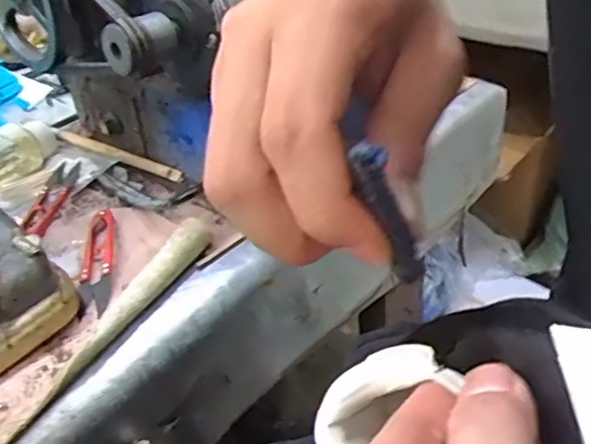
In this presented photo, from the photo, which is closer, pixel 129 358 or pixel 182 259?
pixel 129 358

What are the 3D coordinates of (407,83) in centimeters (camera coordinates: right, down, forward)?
(3.4, -4.2, 18.0)

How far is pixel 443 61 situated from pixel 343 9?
0.152 ft

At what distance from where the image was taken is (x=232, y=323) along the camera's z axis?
39.7 centimetres

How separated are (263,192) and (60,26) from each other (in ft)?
1.167

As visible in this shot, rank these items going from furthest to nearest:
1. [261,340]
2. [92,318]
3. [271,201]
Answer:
[261,340] → [92,318] → [271,201]

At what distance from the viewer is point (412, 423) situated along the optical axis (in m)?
0.172

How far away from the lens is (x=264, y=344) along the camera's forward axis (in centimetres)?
42.9

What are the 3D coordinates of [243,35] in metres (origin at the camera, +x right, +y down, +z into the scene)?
(-0.015, -0.052, 0.167)

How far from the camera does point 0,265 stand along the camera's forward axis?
1.139ft

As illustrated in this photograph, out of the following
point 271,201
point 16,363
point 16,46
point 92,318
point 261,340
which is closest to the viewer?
point 271,201

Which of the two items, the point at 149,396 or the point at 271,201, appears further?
the point at 149,396

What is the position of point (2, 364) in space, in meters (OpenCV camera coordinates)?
(-0.163, 0.079, 0.331)

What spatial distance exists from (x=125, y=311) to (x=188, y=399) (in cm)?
7.4

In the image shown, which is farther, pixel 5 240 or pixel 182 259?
pixel 182 259

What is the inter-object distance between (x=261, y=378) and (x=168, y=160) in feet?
0.648

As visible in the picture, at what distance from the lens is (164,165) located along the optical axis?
50.1 cm

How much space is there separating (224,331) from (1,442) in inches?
5.64

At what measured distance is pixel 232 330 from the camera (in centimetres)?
39.8

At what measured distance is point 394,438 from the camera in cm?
16.8

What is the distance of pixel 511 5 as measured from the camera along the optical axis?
1.021m

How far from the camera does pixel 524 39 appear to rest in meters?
1.009

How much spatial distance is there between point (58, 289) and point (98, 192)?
0.501 feet
